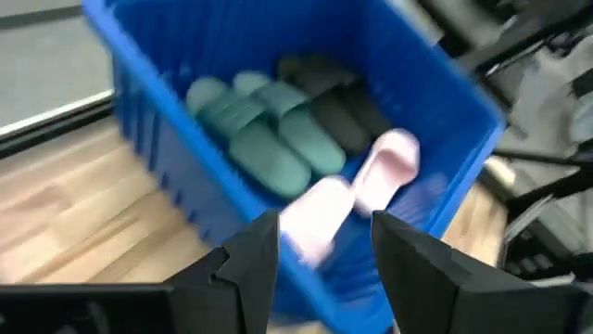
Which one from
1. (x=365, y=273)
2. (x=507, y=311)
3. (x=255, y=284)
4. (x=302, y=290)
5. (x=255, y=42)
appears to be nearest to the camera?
(x=507, y=311)

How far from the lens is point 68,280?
1.132 feet

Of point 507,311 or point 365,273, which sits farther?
point 365,273

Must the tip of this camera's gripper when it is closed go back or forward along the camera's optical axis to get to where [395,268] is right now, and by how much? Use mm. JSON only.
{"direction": "back", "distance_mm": 25}

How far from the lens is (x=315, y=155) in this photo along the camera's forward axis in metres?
0.527

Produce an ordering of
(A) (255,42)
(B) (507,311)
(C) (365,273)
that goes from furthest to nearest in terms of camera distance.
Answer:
(A) (255,42)
(C) (365,273)
(B) (507,311)

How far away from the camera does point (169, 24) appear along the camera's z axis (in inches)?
14.32

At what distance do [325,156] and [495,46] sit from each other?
485 mm

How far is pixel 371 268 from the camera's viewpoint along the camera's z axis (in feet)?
1.237

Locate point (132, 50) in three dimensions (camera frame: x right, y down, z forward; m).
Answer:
(-0.152, -0.109, 0.271)

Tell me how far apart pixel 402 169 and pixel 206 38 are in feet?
1.461

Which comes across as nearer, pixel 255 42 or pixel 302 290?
pixel 302 290

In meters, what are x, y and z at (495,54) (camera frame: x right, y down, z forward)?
(0.439, -0.260, 0.665)

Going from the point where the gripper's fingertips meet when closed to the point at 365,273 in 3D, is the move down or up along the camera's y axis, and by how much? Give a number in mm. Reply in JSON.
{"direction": "down", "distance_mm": 109}

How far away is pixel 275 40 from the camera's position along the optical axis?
566 millimetres

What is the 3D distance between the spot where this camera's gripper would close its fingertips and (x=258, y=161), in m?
0.370

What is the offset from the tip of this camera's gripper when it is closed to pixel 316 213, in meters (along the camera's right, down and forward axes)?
(0.016, 0.047, 0.348)

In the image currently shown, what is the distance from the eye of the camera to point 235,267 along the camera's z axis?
0.064 metres

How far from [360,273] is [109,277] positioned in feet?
1.022

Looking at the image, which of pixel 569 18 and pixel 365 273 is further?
pixel 569 18

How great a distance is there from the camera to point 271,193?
48.0 centimetres

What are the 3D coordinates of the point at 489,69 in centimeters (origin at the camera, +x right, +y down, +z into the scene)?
(44.2, -23.4, 69.0)

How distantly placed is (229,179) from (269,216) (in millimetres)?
170

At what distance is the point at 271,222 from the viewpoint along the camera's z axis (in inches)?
3.66

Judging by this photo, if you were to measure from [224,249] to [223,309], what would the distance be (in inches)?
0.91

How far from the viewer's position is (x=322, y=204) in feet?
1.589

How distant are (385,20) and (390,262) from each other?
680 mm
